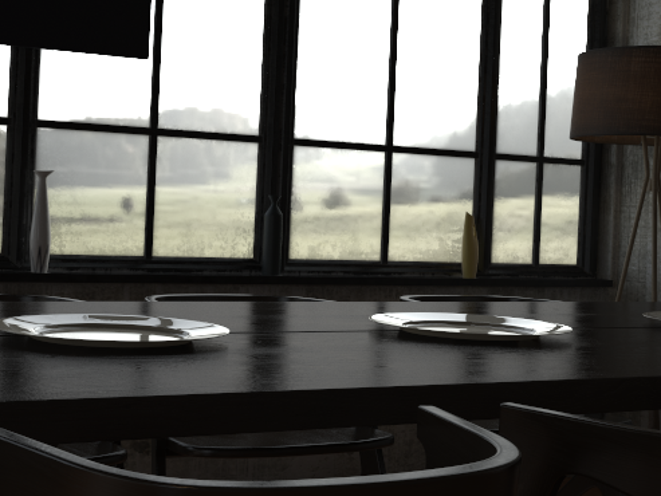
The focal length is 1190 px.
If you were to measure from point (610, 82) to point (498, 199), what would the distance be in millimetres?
958

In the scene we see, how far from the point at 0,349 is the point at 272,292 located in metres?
2.88

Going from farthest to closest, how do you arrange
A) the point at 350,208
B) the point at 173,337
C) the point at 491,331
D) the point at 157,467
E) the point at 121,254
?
the point at 350,208 → the point at 121,254 → the point at 157,467 → the point at 491,331 → the point at 173,337

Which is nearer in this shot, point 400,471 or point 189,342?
point 189,342

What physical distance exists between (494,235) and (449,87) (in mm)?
768

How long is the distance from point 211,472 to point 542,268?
2.05 meters

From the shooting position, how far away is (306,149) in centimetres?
536

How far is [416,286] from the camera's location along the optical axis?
558 cm

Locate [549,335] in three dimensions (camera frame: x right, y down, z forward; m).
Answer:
(0.57, 0.23, 3.16)

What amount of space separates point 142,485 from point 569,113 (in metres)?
5.06

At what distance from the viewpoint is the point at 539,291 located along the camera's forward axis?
5962 millimetres

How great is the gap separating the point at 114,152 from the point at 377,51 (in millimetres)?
1382

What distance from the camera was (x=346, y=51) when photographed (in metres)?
5.44

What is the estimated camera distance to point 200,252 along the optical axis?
5.12m

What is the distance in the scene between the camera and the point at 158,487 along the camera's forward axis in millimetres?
1377

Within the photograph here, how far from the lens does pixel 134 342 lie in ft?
7.93

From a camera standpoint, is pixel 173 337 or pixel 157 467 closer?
pixel 173 337

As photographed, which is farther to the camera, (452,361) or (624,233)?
(624,233)

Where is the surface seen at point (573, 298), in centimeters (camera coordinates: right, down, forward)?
(122, 25, 607)

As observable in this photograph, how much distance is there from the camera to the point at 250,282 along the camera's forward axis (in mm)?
5080

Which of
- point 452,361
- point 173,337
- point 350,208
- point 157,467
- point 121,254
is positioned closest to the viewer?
point 452,361

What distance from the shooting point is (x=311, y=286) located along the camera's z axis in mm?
5294

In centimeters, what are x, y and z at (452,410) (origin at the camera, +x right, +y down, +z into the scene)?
(22, 30, 219)
